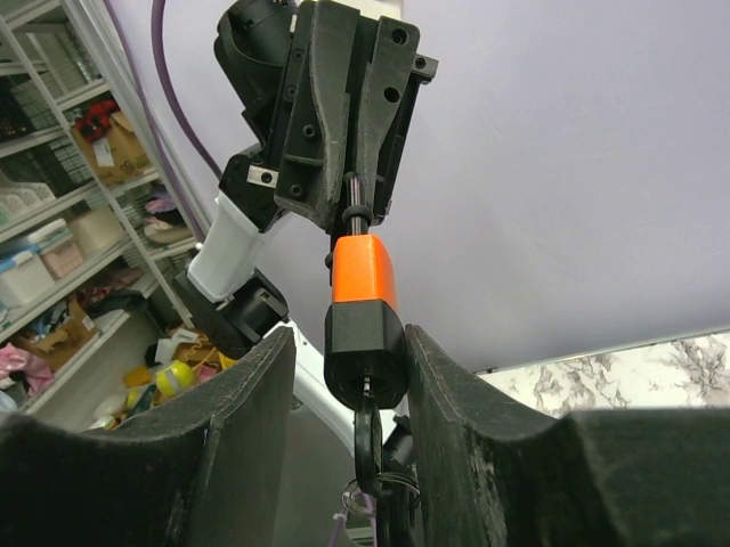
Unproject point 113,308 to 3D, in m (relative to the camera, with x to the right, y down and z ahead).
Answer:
(-1.388, 0.176, 2.423)

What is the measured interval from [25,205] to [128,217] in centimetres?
45.5

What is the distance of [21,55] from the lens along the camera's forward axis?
84.89 inches

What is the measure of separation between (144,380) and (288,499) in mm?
2229

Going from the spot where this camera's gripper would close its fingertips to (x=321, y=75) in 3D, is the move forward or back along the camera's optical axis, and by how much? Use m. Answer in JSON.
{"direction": "forward", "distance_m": 0.056}

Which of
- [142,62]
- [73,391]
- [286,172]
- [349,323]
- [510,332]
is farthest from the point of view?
[73,391]

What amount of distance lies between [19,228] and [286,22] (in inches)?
88.40

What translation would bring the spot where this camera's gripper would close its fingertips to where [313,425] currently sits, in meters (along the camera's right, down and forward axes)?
(-0.096, 0.258, 0.679)

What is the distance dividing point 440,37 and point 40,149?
2603 mm

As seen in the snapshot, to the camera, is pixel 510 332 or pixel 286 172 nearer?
pixel 286 172

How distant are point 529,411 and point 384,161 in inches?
7.09

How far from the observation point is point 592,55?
0.574 metres

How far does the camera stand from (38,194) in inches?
85.57

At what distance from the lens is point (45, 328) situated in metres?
1.936

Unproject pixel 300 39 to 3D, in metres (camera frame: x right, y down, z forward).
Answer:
(-0.034, -0.118, 0.222)

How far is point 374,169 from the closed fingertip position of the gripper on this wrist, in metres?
0.072

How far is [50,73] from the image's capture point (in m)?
2.312

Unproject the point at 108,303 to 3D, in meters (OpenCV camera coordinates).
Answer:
(-1.407, 0.151, 2.413)

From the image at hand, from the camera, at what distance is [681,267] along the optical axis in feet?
2.278

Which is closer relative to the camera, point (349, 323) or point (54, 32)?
point (349, 323)

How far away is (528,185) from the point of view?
66.3cm

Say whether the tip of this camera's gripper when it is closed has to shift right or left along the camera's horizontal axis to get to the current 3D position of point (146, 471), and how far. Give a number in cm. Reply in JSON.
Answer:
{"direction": "left", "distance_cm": 1.7}

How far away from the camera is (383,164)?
237mm

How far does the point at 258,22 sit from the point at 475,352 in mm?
677

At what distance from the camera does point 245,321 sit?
0.539 meters

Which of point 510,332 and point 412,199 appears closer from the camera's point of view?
point 412,199

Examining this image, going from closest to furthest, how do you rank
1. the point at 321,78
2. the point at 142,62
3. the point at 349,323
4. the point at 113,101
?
the point at 349,323 < the point at 321,78 < the point at 142,62 < the point at 113,101
